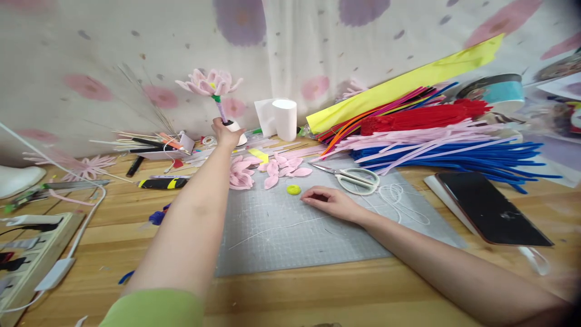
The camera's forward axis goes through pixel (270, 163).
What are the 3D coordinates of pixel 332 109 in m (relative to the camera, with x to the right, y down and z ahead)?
(0.179, -0.204, 0.413)

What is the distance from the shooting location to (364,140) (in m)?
0.336

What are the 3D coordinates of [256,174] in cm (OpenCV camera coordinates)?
(-3.7, 4.1, 40.0)

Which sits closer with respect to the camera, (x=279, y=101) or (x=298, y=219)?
(x=298, y=219)

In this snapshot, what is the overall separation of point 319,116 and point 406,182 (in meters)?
0.309

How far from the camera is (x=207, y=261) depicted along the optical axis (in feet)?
0.544

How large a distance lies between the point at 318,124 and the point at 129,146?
0.593 m

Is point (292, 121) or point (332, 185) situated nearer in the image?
point (332, 185)

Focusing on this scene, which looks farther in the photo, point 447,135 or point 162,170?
point 162,170

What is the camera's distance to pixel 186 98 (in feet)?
1.243

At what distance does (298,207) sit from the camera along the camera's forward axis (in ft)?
1.076

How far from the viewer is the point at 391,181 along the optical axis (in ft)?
1.115

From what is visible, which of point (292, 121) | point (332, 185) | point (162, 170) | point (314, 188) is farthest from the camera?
point (162, 170)

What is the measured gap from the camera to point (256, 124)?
19.67 inches

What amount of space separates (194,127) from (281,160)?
328 mm

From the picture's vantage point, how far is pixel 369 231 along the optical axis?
0.260 meters

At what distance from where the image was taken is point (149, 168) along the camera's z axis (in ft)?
1.615

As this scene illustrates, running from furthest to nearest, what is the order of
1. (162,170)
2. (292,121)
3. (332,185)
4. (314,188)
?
(162,170) > (292,121) > (332,185) > (314,188)

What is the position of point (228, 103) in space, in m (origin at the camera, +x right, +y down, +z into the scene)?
(-0.119, -0.227, 0.411)

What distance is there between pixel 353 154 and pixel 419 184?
0.539ft

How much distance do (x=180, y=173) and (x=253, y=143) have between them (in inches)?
10.31

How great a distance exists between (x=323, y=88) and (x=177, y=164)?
53.0 centimetres

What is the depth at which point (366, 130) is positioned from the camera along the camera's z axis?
0.356 metres
